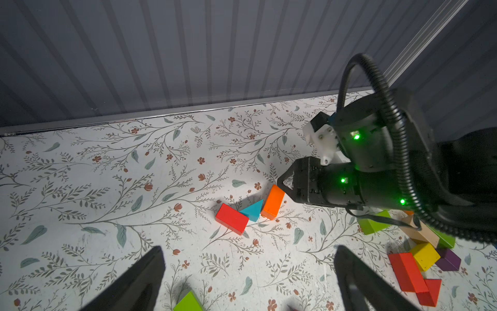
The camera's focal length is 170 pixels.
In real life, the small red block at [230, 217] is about 6 cm long.
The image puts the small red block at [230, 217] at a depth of 33 cm.
